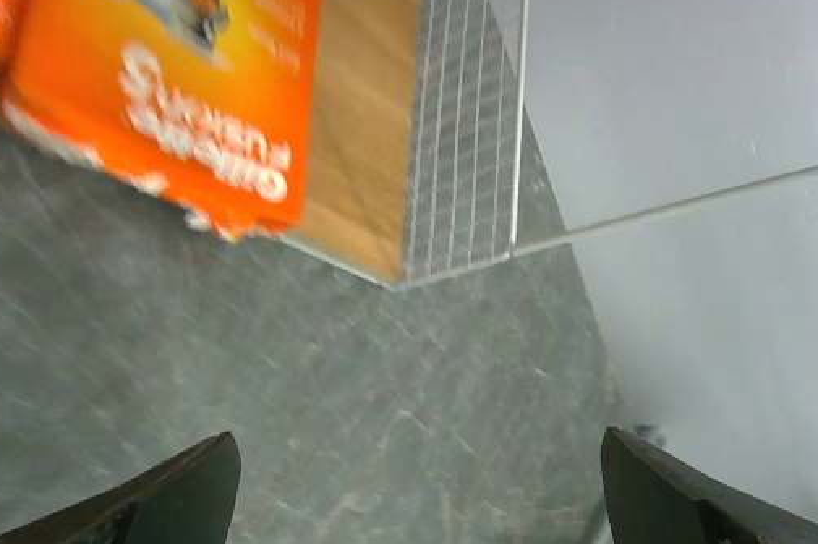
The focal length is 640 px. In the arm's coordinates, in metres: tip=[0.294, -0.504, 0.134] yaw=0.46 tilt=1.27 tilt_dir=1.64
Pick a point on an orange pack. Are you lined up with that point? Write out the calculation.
Orange pack: at (169, 83)
Where the gripper would land, going straight down: (153, 468)
Offset right in the picture ≈ -0.027 m, after correcting for the viewing angle (in raw pixels, the point is right of the landing spot)
Offset up in the picture ≈ 0.124 m
Picture right, in the arm's axes = (cos(yaw), sin(yaw)) = (cos(0.46), sin(0.46)) = (0.896, 0.444)
Picture up, in the arm's axes = (-sin(yaw), cos(yaw)) = (-0.444, 0.896)
Move = offset right × picture right + offset up × picture up = -0.027 × (0.896, 0.444) + 0.124 × (-0.444, 0.896) = (-0.079, 0.099) m
New position = tip + move = (0.294, -0.504) + (-0.079, 0.099) = (0.215, -0.405) m
Distance to move = √((-0.079)² + 0.099²) = 0.127 m
Lined up (within 0.02 m)? 0.127 ≥ 0.02, so no
